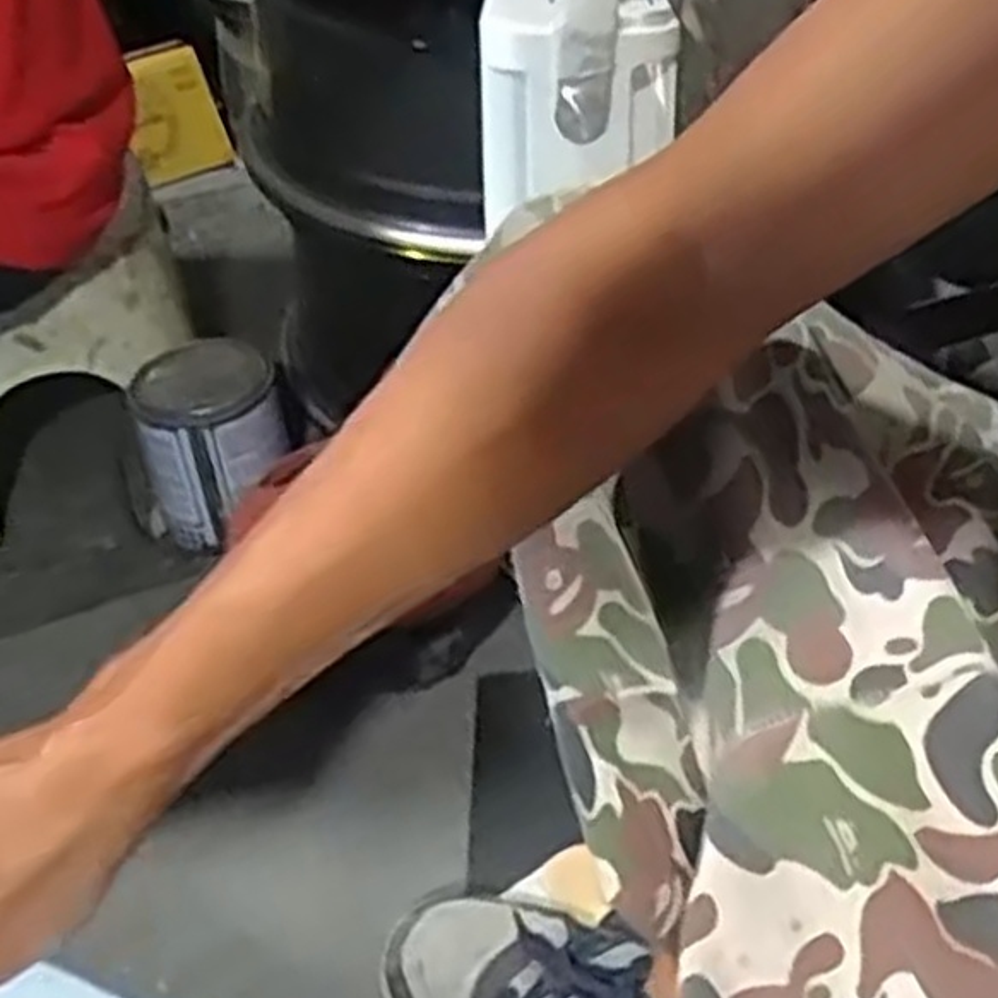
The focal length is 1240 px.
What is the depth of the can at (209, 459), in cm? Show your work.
Edges: (209, 338), (209, 554)
Physical span ≈ 17.0 cm
Span in the image = 554 − 338 = 216 px
Distance = focal length × physical span ÷ span in the image = 1240 × 17.0 ÷ 216 = 97.6 cm
